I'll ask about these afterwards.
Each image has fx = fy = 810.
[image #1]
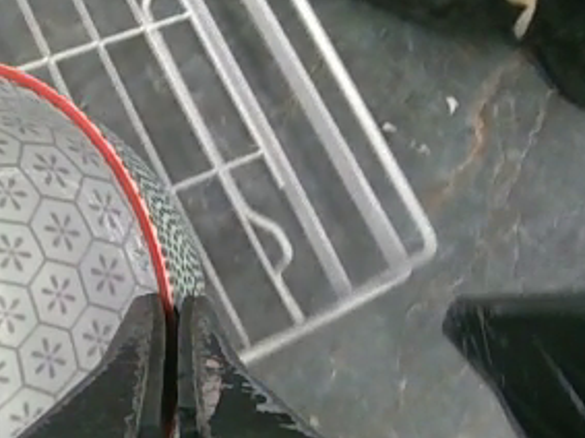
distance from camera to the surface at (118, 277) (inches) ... 6.8
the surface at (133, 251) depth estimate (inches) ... 6.8
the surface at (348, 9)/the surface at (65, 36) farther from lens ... surface at (348, 9)
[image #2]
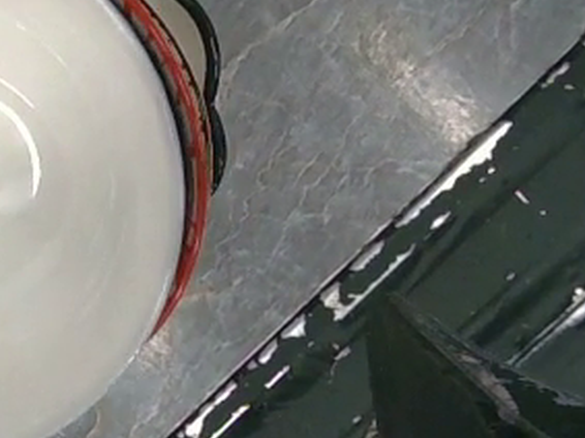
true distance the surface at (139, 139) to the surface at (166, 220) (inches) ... 0.7
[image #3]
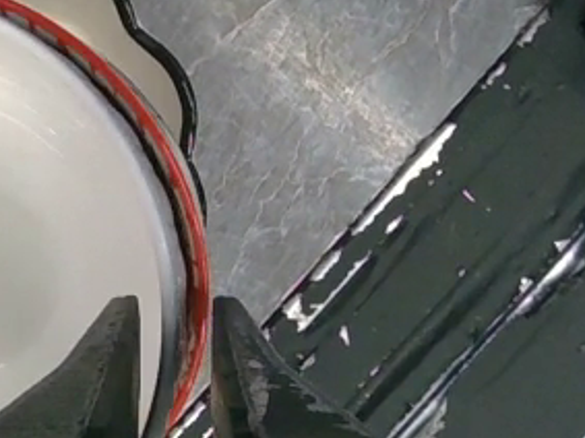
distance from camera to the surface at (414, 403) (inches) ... 11.2
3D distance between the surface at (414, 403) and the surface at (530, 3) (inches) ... 5.5
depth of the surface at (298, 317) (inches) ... 10.8
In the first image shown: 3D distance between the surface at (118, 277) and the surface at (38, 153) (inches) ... 1.3
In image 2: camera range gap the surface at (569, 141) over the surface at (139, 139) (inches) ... 4.5
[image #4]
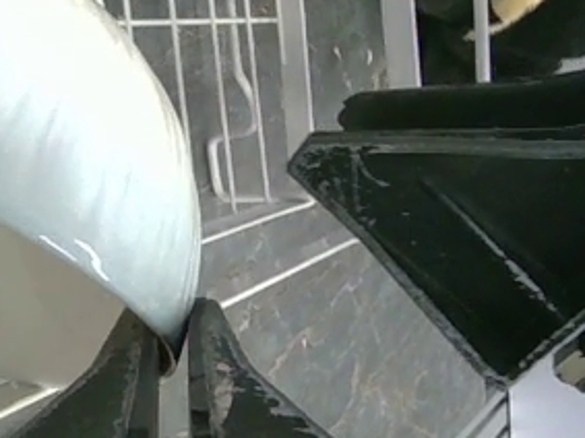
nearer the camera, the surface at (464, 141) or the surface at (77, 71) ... surface at (77, 71)
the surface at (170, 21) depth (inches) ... 15.0
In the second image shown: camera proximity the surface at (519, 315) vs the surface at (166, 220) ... surface at (166, 220)
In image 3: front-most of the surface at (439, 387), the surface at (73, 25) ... surface at (73, 25)
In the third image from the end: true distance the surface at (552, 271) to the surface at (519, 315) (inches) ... 0.7
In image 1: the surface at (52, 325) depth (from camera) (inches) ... 7.1
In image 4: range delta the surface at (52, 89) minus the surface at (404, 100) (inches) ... -6.3
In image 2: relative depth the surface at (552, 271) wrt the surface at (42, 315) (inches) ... 3.8
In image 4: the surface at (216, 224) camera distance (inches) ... 16.4
